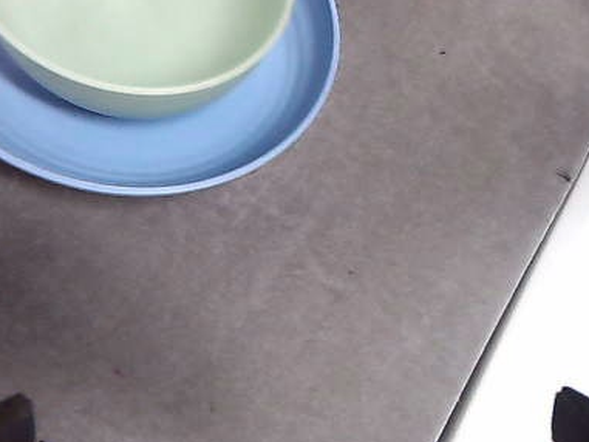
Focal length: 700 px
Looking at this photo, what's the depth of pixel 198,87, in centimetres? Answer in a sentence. That's 33.3 cm.
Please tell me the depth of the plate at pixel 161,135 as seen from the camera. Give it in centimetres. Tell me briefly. Somewhere near 37.1 cm.
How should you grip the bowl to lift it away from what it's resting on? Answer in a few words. Gently pinch its rim.
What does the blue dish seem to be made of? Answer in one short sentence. It seems to be made of smooth plastic.
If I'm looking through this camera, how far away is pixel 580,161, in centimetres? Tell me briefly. Roughly 42.7 cm from the viewpoint.
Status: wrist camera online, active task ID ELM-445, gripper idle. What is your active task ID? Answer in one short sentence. My active task ID is ELM-445.
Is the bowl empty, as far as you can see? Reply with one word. Yes
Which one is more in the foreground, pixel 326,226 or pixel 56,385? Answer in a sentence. Pixel 56,385 is closest.
